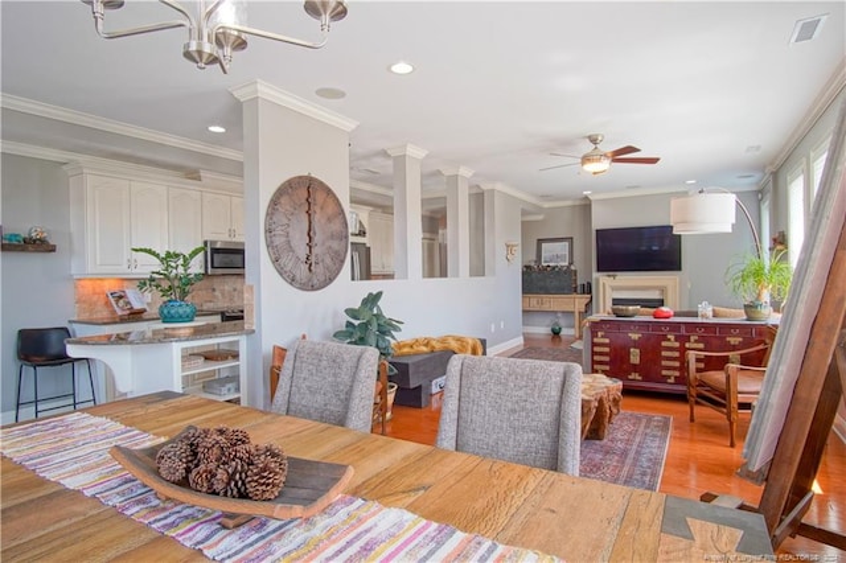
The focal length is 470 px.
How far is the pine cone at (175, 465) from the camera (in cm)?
96.6
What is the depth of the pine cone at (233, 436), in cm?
101.4
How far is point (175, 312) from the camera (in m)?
3.29
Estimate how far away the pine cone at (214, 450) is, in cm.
96.1
